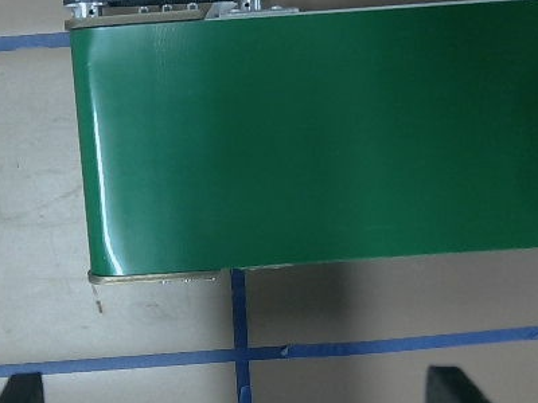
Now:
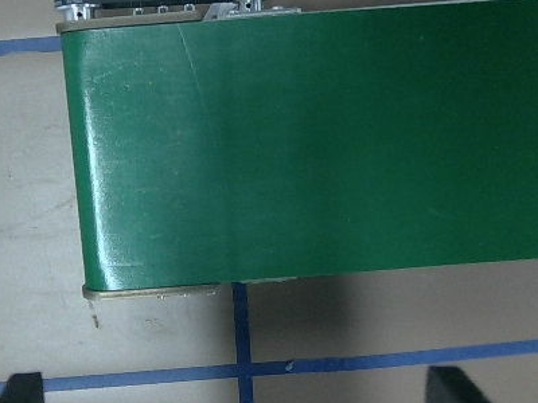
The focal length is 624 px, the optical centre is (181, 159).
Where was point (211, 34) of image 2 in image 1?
[214, 32]
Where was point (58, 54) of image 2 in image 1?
[66, 50]
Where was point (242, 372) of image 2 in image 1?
[240, 357]
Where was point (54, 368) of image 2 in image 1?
[58, 352]
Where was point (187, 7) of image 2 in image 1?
[190, 6]
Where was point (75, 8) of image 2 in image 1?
[84, 6]
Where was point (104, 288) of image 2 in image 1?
[109, 273]
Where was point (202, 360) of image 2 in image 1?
[201, 345]
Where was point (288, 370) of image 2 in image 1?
[284, 354]
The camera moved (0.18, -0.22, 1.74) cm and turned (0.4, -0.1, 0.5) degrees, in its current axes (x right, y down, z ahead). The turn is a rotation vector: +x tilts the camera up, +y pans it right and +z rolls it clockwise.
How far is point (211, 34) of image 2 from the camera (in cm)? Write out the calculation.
In image 1: (214, 32)
Lens distortion: small
With the camera's turn undone = (214, 32) rotated by (-0.4, 0.1, -0.5) degrees = (214, 36)
Shift in x = 214 - 211 = 3 px, too small to triangulate
Depth ≈ 34.4 cm
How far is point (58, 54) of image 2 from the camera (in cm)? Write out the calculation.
In image 1: (66, 50)
Lens distortion: small
With the camera's turn undone = (66, 50) rotated by (-0.4, 0.1, -0.5) degrees = (66, 56)
Shift in x = 66 - 58 = 8 px, too small to triangulate
Depth ≈ 41.6 cm
